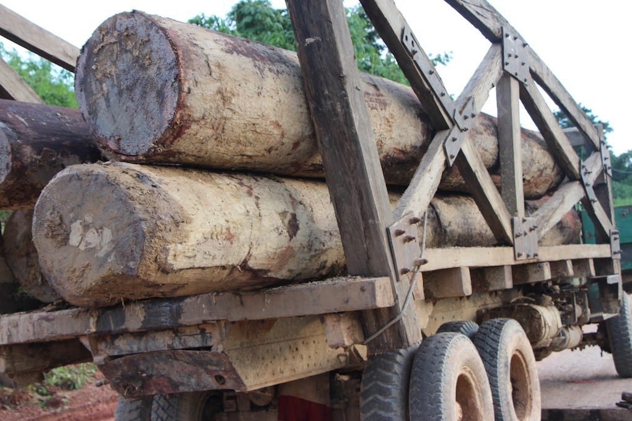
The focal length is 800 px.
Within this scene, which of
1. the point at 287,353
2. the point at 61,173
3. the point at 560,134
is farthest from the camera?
the point at 560,134

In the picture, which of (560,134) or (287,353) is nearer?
(287,353)

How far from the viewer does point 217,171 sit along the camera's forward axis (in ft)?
11.8

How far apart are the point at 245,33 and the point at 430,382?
930cm

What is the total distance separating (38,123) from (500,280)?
10.3 feet

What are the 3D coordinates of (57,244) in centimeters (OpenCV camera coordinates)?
(-106, 14, 330)

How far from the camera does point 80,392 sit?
8805mm

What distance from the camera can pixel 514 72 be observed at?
5891 millimetres

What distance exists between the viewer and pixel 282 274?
3730mm

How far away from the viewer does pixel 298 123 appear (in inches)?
150

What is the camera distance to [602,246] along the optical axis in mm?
7289

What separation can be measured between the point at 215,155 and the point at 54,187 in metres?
0.68

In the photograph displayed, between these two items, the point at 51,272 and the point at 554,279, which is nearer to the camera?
the point at 51,272

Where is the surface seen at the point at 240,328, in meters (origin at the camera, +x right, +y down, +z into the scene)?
(-0.35, 0.54, 3.71)

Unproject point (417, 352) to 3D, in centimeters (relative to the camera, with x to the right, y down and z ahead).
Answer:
(54, 75, 426)

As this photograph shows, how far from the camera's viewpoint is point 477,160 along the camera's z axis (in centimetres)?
514

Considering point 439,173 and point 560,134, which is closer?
point 439,173

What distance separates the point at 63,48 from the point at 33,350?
101 inches

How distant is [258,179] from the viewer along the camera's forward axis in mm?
3756

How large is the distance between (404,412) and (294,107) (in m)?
1.61

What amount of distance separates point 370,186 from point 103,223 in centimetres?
120

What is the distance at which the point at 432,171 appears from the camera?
14.8ft

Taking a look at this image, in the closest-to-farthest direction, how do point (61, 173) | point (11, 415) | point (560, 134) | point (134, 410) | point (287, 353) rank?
point (61, 173), point (287, 353), point (134, 410), point (560, 134), point (11, 415)
